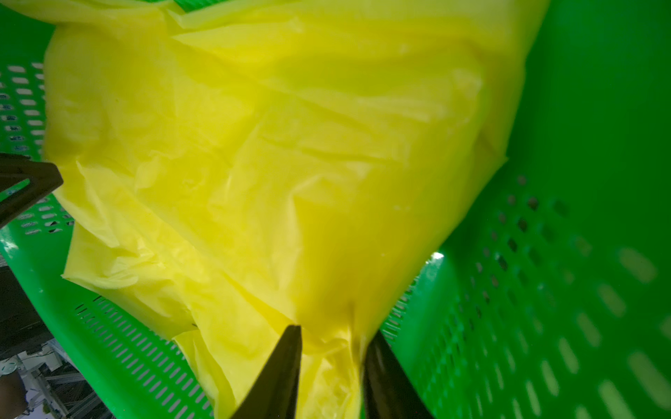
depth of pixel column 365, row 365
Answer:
8.5 centimetres
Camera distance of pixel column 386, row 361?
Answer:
7.8 centimetres
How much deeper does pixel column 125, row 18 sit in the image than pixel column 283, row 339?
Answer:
3.1 centimetres
